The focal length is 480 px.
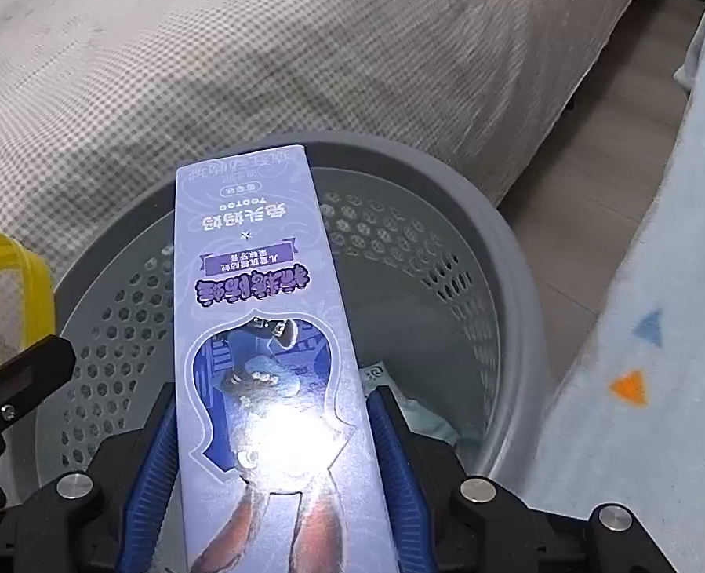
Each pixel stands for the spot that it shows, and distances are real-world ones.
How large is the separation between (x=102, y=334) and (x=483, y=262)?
22.9 cm

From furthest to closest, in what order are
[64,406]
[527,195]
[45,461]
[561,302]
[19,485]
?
1. [527,195]
2. [561,302]
3. [64,406]
4. [45,461]
5. [19,485]

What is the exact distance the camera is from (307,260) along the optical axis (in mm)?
126

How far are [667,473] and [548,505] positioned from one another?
0.049m

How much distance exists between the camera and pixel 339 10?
34.0 cm

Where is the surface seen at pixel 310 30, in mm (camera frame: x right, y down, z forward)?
(-26, -195, 331)

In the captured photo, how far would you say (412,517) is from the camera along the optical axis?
0.267 feet

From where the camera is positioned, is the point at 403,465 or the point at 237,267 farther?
the point at 237,267

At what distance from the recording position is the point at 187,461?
9.5cm

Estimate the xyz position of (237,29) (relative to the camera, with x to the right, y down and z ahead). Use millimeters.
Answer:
(-78, -188, 309)

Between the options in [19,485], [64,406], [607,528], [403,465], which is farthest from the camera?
[64,406]

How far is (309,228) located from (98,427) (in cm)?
21.7

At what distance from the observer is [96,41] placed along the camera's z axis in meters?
0.356

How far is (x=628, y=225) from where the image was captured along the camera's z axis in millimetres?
681

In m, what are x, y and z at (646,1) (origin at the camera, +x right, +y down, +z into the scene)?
(0.893, -0.796, 1.022)

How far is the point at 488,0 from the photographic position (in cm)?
44.6

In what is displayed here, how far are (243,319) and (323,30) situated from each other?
0.301 m

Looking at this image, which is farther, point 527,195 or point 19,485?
point 527,195

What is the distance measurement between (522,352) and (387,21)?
0.330 m

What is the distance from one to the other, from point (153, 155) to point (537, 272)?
56.2 centimetres

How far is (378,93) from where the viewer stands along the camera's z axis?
1.289ft

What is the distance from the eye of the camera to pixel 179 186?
0.142 meters

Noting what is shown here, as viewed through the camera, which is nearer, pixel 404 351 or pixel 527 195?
pixel 404 351
